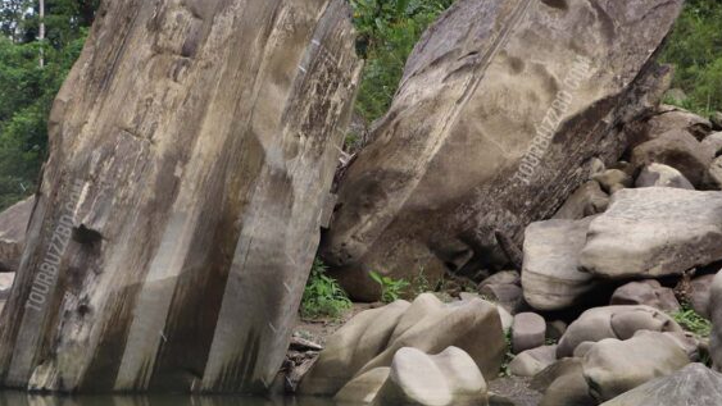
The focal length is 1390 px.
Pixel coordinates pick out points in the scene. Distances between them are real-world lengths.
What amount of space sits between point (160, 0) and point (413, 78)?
3.62 metres

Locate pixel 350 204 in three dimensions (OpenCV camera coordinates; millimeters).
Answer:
(-102, 12, 13771)

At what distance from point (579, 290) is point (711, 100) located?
7.47 m

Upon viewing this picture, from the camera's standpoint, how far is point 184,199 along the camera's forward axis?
1135cm

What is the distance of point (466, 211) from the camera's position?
13435 millimetres

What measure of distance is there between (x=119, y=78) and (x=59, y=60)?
2107 centimetres

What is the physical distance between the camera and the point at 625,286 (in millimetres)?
11591

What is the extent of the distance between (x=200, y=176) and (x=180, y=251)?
67 centimetres

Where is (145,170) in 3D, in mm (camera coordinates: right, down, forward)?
(-1759, -261, 11295)

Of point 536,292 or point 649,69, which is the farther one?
point 649,69

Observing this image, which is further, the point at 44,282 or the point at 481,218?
the point at 481,218

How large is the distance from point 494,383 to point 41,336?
3.66 metres

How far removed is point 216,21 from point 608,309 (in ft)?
13.5

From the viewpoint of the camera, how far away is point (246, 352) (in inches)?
450

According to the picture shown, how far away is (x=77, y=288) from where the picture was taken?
11022 millimetres

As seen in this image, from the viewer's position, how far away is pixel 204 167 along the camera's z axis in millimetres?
11508

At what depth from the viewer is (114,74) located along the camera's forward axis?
1177 centimetres

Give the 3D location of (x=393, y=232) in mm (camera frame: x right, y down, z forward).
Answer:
(308, 284, 13460)

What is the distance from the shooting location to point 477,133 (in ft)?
44.1

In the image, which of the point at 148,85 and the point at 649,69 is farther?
the point at 649,69

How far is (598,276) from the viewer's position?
38.5ft
